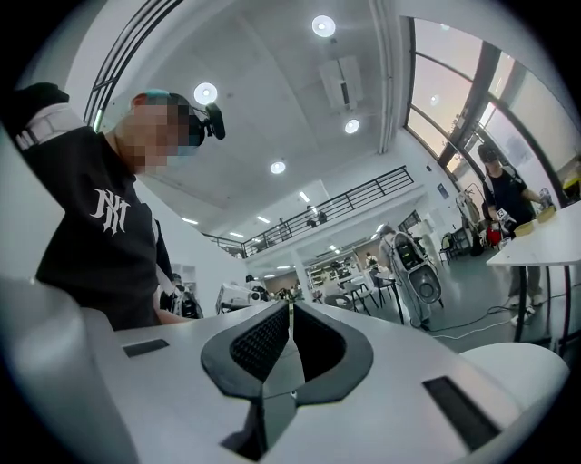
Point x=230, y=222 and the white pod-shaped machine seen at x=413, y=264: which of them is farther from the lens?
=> point x=230, y=222
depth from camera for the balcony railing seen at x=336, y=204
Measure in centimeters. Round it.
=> 492 centimeters
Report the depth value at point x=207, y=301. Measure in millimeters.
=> 2283 millimeters
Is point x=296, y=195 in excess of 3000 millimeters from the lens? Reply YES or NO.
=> YES
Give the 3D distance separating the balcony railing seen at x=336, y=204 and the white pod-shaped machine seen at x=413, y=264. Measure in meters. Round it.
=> 3.99 meters
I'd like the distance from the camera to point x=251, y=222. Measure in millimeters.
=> 6865 millimeters
